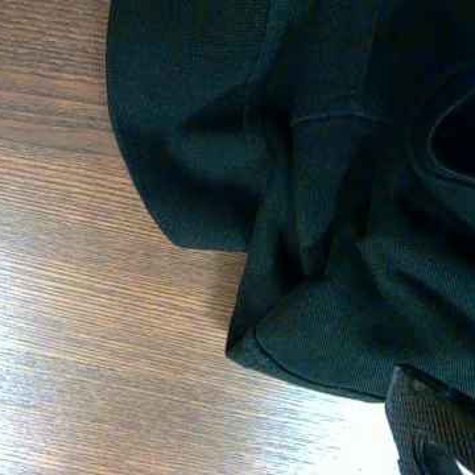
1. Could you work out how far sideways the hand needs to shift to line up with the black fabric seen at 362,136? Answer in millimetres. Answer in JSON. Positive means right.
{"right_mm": 63}
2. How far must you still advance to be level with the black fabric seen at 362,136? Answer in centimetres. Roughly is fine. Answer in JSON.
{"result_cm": 8}
